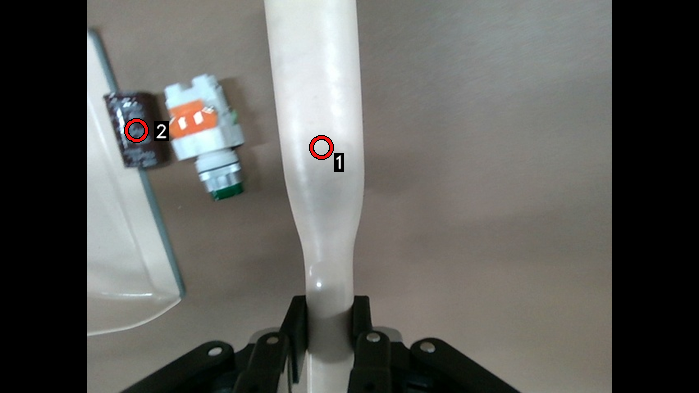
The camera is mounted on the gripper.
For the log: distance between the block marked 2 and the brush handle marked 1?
My estimate is 186mm.
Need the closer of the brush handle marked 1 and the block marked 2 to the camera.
Closer: the brush handle
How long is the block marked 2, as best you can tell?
Roughly 56mm at its longest.
